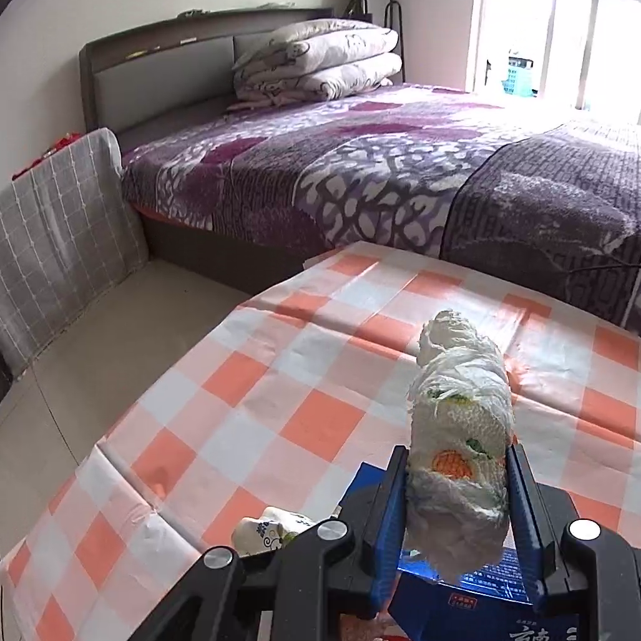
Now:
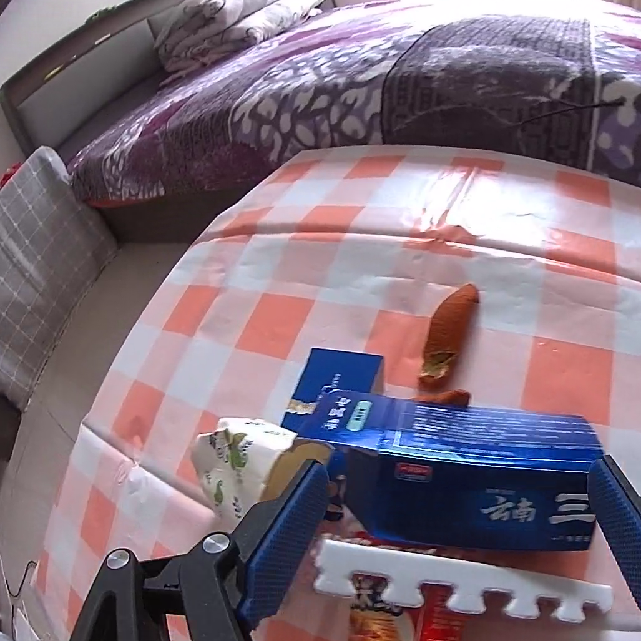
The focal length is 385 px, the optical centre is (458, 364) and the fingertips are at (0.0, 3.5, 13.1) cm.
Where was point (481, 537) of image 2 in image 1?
out of view
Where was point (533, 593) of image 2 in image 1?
out of view
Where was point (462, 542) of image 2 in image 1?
out of view
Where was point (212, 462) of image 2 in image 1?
[257, 547]
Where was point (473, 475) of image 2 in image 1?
[509, 609]
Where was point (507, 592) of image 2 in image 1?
out of view
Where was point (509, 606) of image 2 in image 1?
out of view
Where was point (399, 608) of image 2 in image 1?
out of view
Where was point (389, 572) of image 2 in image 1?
out of view
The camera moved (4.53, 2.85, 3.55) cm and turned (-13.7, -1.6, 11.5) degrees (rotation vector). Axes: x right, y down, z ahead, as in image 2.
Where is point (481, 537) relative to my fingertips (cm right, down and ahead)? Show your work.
Same point in image 1: out of view, so can't triangulate
Estimated depth ≈ 15.4 cm
Right of the camera ≈ 1.0 cm
Down from the camera ≈ 7.5 cm
From the fingertips = (right, down, depth) − fingertips = (1.0, 7.5, 15.4) − (0.0, 3.5, 13.1) = (1.0, 4.0, 2.3) cm
Would the fingertips close on that exact spot? no
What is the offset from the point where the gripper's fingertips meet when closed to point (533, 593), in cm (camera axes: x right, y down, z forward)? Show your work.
Same point in image 1: out of view, so can't triangulate
Estimated depth ≈ 15.3 cm
Right of the camera ≈ 3.5 cm
Down from the camera ≈ 10.6 cm
From the fingertips = (right, down, depth) − fingertips = (3.5, 10.6, 15.3) − (0.0, 3.5, 13.1) = (3.5, 7.1, 2.2) cm
Would the fingertips close on that exact spot? no
